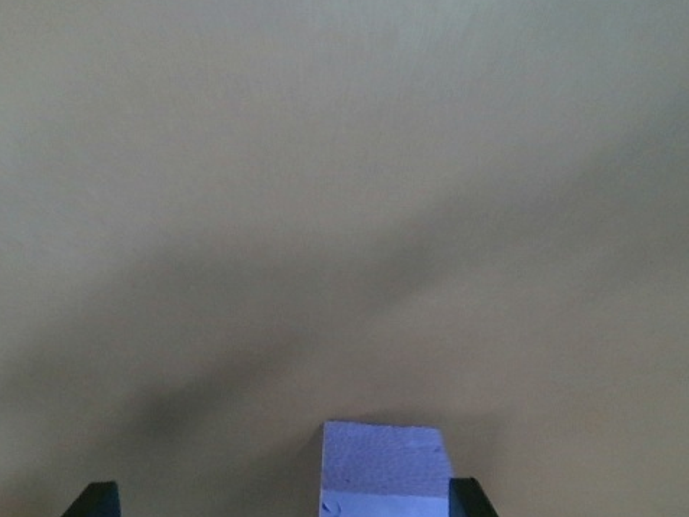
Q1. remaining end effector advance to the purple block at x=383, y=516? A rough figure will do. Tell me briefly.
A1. 61 mm.

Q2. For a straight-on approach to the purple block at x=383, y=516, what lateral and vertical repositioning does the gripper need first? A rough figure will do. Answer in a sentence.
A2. The move is 36 mm to the right and 43 mm down.

